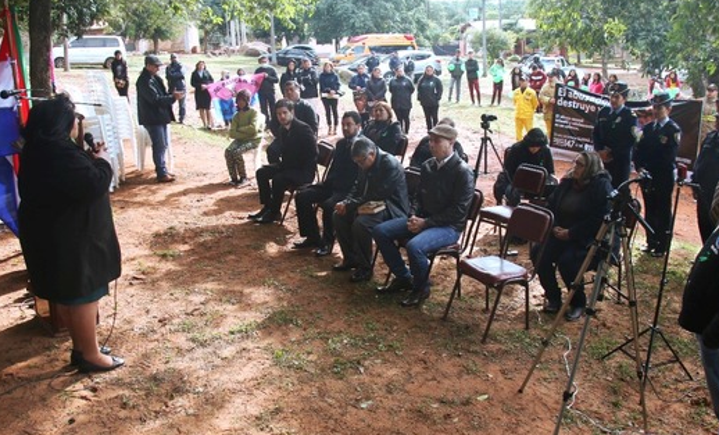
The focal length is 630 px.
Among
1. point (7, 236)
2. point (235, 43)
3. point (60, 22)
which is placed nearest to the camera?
point (7, 236)

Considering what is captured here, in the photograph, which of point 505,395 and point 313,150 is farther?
point 313,150

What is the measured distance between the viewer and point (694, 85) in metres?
16.2

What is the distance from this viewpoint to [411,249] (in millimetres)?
5608

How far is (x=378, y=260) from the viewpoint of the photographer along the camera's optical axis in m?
7.08

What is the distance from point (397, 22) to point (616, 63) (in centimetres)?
1676

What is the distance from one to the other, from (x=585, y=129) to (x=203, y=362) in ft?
32.1

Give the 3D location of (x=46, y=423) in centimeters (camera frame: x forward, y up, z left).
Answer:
(397, -126, 192)

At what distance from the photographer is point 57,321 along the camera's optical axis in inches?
199

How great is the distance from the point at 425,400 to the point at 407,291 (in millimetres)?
1883

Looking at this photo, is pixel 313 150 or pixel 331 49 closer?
pixel 313 150

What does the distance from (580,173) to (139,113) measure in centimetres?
672

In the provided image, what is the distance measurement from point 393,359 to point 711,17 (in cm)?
452

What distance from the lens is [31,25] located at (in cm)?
867

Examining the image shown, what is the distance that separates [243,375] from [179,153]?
8.49 metres

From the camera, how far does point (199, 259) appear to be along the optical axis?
6976 millimetres

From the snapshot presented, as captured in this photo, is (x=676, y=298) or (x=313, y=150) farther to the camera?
(x=313, y=150)

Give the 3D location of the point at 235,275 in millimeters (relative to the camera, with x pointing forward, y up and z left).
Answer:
(6505, -593, 1264)

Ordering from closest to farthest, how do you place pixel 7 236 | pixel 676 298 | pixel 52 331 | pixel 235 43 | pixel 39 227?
pixel 39 227 < pixel 52 331 < pixel 676 298 < pixel 7 236 < pixel 235 43

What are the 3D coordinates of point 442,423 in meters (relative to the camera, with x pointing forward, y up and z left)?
(4.00, -1.30, -0.52)

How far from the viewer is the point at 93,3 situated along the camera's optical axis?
41.0 ft

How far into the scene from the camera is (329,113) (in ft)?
50.6

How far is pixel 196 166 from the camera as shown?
1124 cm
